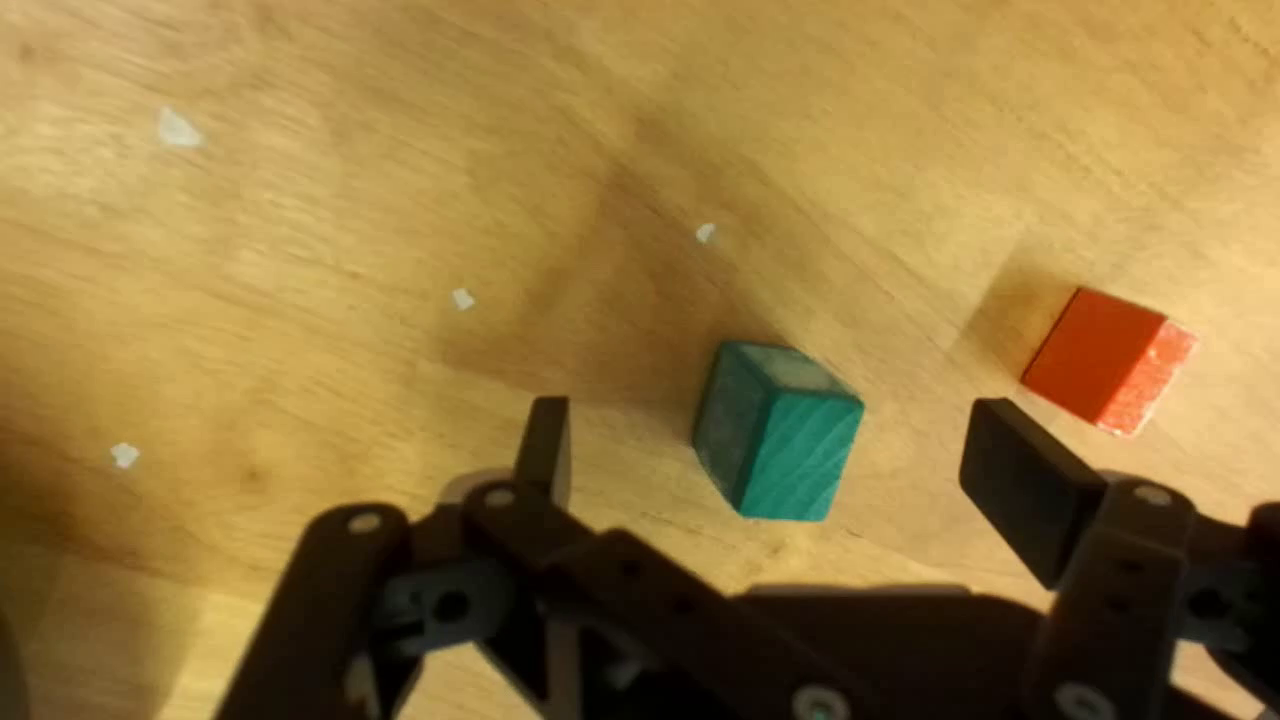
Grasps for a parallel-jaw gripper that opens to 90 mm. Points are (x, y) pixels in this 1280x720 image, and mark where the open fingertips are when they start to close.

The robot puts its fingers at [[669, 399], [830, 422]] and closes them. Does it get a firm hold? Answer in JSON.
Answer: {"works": true}

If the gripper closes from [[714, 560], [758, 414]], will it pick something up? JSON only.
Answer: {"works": false, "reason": "finger_hits_object"}

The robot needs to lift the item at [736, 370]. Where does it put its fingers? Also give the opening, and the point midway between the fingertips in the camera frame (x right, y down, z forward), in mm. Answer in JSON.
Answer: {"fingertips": [[743, 537], [761, 265]], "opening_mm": 78, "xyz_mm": [28, 12, 190]}

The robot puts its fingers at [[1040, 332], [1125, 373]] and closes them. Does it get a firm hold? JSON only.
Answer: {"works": true}

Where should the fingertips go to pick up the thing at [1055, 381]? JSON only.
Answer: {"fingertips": [[1064, 254], [1103, 437]]}

